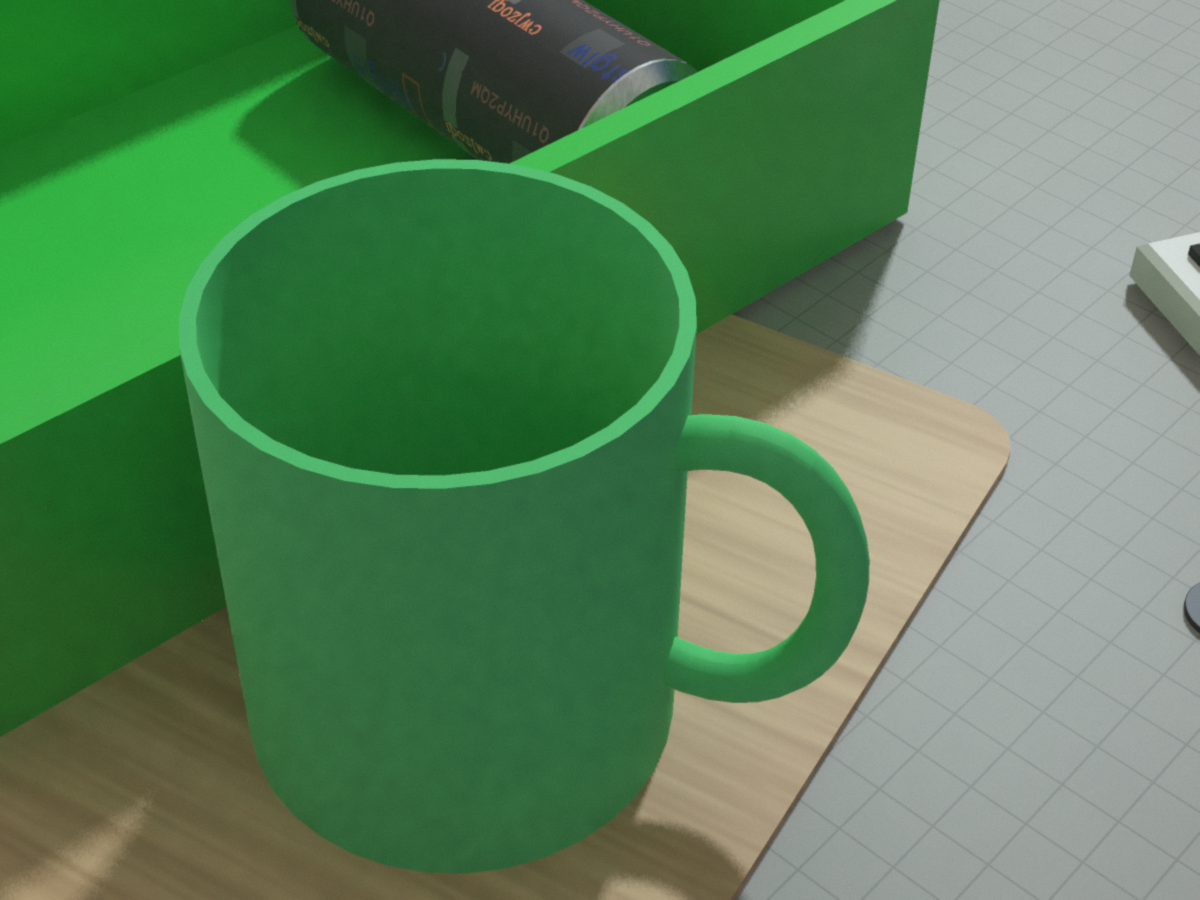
Q: Which is at a greater distance from the camera, the mug @ 484,592 or the point at 413,326?
A: point at 413,326
Q: For this image, determine the depth of the point at 509,582. Give it in centimetres. Number only.
A: 32.3
Q: What's the distance to the point at 442,794 from the camera position (centimetres)? Number only.
A: 36.1
Q: Could you estimate how far the point at 543,671 is from the camera (centimetres)? Number only.
A: 34.2
